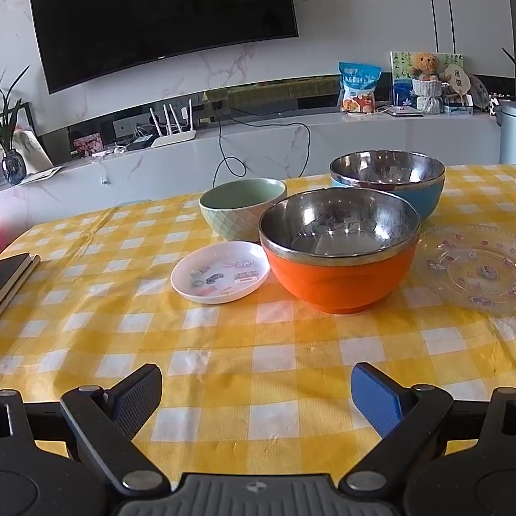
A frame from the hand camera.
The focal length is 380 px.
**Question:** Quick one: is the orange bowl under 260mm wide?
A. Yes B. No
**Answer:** A

